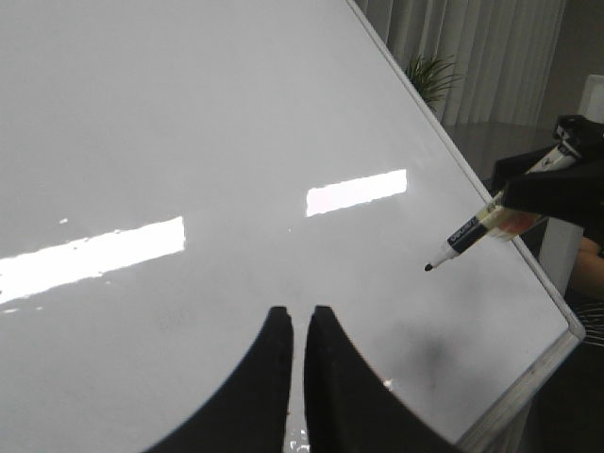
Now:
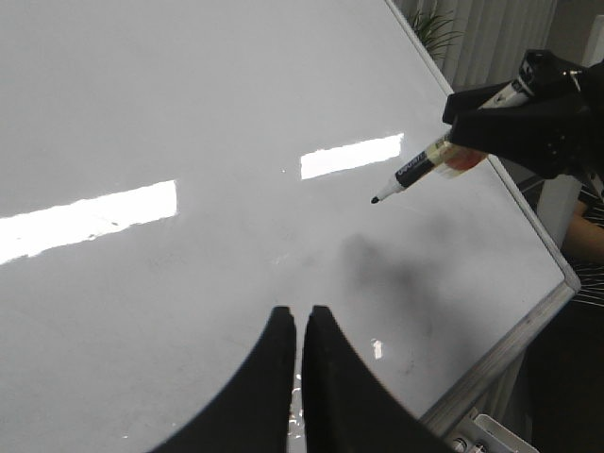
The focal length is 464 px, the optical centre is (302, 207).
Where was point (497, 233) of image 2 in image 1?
[499, 282]
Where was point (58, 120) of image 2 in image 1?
[78, 187]
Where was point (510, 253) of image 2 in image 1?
[512, 302]
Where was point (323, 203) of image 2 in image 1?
[326, 257]
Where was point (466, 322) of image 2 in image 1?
[470, 374]
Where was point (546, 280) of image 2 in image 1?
[550, 329]
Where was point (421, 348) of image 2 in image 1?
[424, 403]
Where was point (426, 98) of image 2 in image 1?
[426, 149]
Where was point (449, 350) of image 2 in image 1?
[453, 404]
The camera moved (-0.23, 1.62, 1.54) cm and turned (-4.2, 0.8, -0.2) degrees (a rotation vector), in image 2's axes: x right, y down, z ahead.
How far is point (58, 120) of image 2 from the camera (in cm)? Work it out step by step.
Match in image 1: (78, 187)
Lens distortion: small
Without the rotation = (78, 187) rotated by (4.2, -0.8, 0.2) degrees = (69, 152)
Shift in y = 152 - 120 = 32 px
Pixels from centre = 152 - 207 = -55 px
Depth = (focal length · move down - pixels from centre · move ahead) / shift = (464 · 1.62 - (-55) · 1.54) / 32 = (751.68 - (-84.7)) / 32 = 836.38 / 32 = 26.1 cm
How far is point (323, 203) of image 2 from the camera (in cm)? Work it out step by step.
Match in image 1: (326, 257)
Lens distortion: small
Without the rotation = (326, 257) rotated by (4.2, -0.8, 0.2) degrees = (319, 223)
Shift in y = 223 - 203 = 20 px
Pixels from centre = 223 - 207 = 16 px
Depth = (focal length · move down - pixels from centre · move ahead) / shift = (464 · 1.62 - 16 · 1.54) / 20 = (751.68 - 24.64) / 20 = 727.04 / 20 = 36.4 cm
